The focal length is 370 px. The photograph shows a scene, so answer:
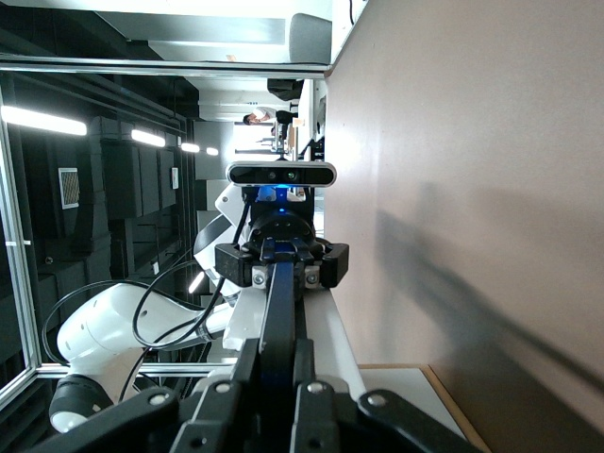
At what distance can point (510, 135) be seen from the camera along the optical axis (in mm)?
260

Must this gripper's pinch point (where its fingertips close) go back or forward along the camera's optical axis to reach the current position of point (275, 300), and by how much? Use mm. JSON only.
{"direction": "forward", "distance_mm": 23}

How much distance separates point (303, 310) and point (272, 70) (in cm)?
119.7

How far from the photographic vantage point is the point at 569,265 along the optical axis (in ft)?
0.673

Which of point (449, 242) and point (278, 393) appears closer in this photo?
point (278, 393)

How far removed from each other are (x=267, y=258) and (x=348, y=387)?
0.119 metres

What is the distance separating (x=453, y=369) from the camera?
13.65 inches

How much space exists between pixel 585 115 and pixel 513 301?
0.128 meters

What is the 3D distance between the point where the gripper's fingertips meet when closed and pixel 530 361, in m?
0.178

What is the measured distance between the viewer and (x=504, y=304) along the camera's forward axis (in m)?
0.267

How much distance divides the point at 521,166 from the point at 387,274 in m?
0.339

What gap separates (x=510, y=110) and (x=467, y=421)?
0.852 feet

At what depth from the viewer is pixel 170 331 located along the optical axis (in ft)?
1.762

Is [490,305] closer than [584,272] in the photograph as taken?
No

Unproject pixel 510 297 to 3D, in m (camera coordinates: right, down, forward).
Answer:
(0.147, 0.050, 0.259)

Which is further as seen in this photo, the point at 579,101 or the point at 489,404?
the point at 489,404

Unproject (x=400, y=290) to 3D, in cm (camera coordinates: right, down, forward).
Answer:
(13.3, 8.6, 50.3)

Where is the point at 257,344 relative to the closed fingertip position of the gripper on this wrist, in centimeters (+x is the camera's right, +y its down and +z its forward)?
(-0.9, -1.1, -1.2)

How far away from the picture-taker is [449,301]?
0.356 metres

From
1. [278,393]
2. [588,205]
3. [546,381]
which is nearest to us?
[278,393]

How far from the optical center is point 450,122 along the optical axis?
0.353 metres

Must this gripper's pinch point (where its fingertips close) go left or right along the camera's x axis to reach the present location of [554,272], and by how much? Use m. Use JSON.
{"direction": "right", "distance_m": 0.161}

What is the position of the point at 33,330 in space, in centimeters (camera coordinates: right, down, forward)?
(-104.1, 39.5, 138.9)

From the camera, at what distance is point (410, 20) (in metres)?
0.466

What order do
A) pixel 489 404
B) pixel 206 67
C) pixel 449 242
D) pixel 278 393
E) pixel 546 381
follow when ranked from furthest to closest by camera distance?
pixel 206 67 > pixel 449 242 > pixel 489 404 > pixel 546 381 > pixel 278 393

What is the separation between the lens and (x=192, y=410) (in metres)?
0.114

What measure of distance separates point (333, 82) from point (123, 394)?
1013mm
